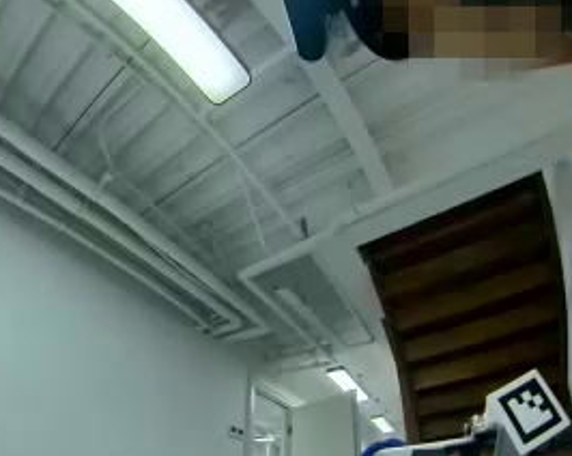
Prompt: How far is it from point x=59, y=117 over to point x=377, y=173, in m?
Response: about 1.731 meters

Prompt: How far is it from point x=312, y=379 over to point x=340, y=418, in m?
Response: about 0.969 meters

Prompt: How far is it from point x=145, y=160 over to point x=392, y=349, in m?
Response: about 2.174 meters

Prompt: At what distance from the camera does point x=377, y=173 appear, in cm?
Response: about 188.0 centimeters

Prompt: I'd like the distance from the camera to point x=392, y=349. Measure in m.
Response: about 2.477 meters

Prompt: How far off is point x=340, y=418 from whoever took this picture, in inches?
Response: about 118.4 inches

